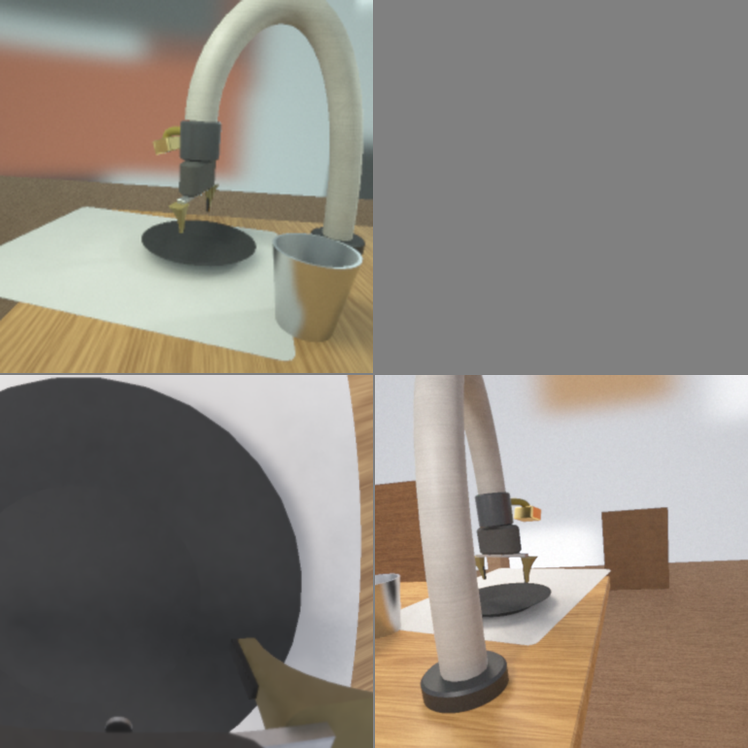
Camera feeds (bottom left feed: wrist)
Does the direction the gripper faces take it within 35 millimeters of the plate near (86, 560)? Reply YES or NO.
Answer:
YES.
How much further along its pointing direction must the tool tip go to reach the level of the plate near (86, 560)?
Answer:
4.4 centimeters.
